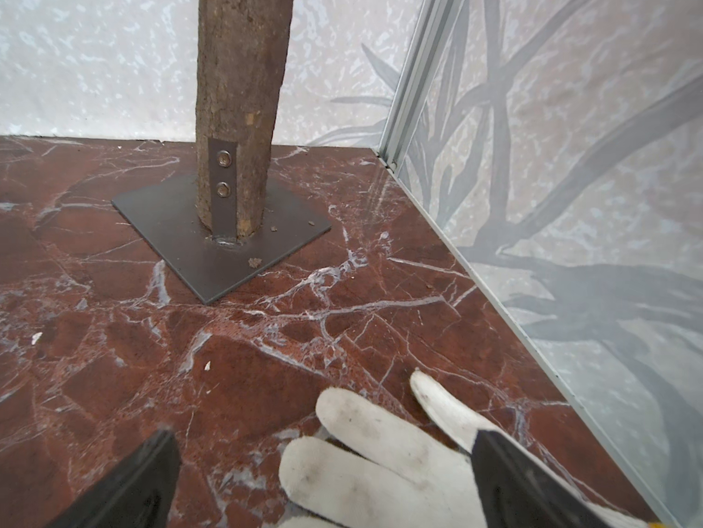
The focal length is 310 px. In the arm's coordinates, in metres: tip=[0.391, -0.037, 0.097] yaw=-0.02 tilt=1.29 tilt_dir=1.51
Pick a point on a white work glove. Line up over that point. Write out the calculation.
White work glove: pixel (400, 493)
Going straight down, the gripper lands at: (298, 513)
Error right in the image ≈ 0.054 m
Error up in the image ≈ 0.010 m
Image right, in the arm's axes = (cos(yaw), sin(yaw)) = (cos(-0.02), sin(-0.02)) = (1.000, -0.020)
Image up, in the arm's axes = (-sin(yaw), cos(yaw)) = (0.020, 1.000)
Move = error right × image right + error up × image up = 0.054 × (1.000, -0.020) + 0.010 × (0.020, 1.000) = (0.054, 0.009) m
Target = tip + move = (0.391, -0.037) + (0.054, 0.009) = (0.445, -0.028) m
Distance to move = √(0.054² + 0.009²) = 0.055 m
Lined up before moving (within 0.02 m)? 0.055 ≥ 0.02, so no
